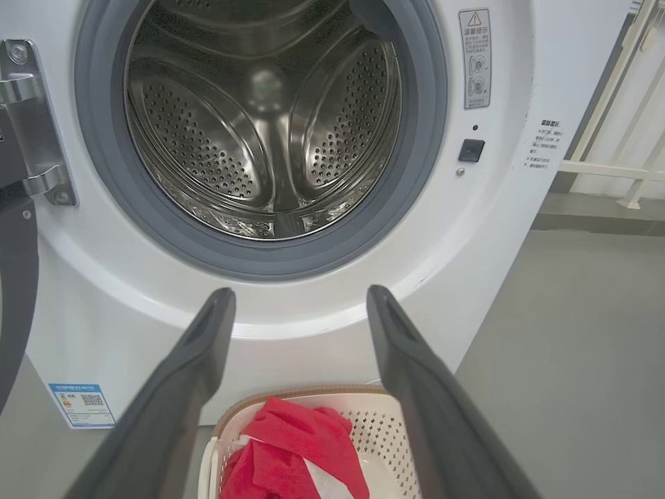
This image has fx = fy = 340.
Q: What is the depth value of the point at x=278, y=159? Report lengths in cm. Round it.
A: 63 cm
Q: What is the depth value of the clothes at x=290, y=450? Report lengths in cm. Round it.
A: 38 cm
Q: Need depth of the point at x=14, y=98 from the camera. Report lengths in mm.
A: 232 mm
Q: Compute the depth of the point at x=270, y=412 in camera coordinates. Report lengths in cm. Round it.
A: 42 cm
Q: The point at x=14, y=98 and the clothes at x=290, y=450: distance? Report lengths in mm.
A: 427 mm
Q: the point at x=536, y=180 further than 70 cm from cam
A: No
